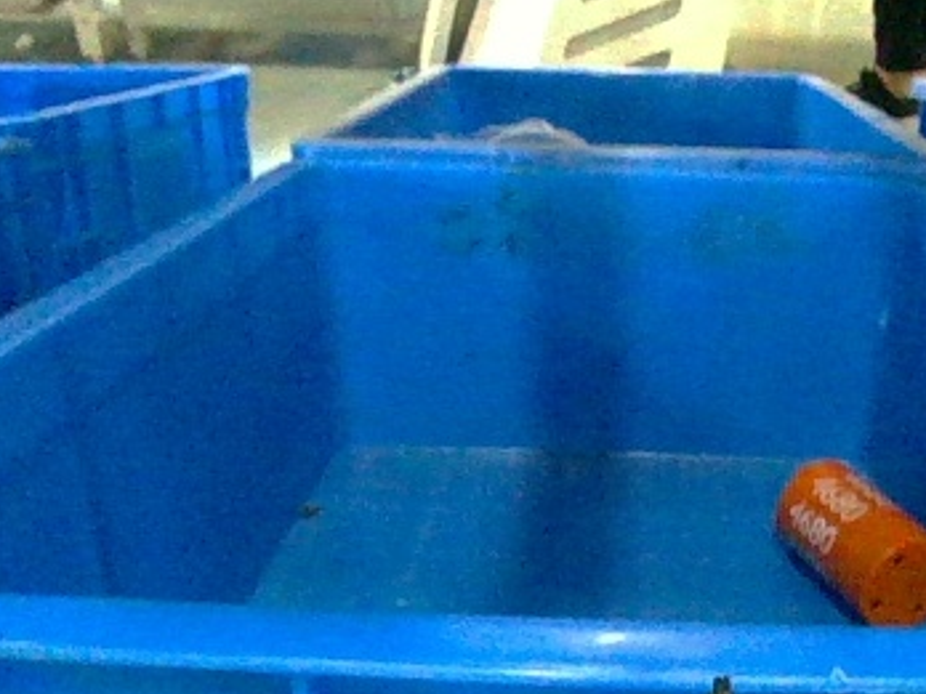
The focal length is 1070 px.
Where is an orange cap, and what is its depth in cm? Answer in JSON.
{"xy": [863, 543], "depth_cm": 43.9}
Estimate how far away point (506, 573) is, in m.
0.489
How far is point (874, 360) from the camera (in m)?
0.561
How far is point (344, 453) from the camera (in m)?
0.583
